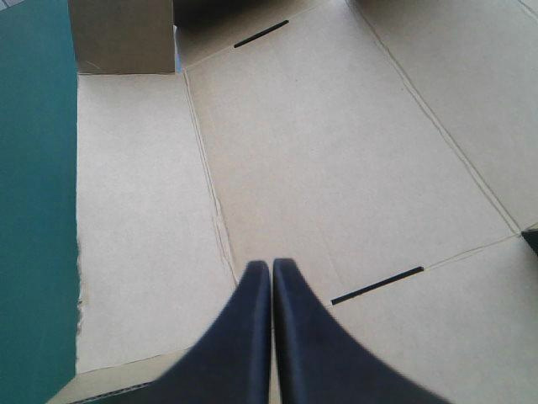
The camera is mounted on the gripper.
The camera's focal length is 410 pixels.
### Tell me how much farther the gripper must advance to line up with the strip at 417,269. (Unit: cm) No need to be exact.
13 cm

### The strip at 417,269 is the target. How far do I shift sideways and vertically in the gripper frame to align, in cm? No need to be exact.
right: 10 cm, down: 8 cm

